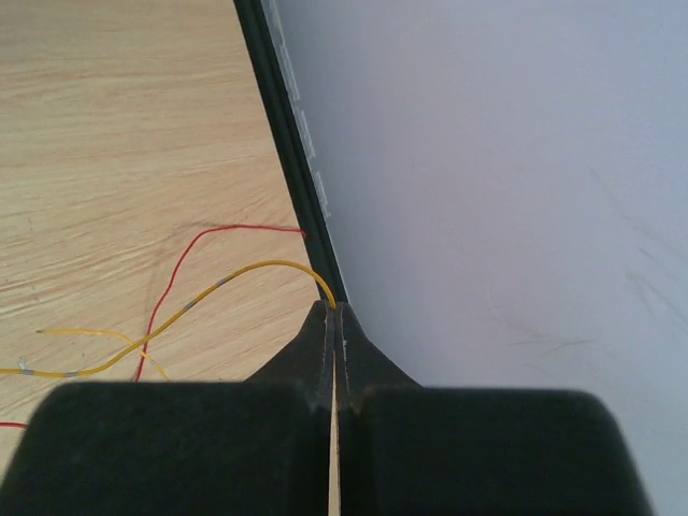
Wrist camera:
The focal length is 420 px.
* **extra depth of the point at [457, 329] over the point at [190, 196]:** 9 centimeters
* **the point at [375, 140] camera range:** 40 centimeters
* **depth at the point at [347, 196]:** 46 centimeters
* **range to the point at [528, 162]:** 31 centimeters
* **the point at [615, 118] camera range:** 27 centimeters
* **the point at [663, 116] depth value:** 25 centimeters
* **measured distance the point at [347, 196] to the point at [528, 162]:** 20 centimeters
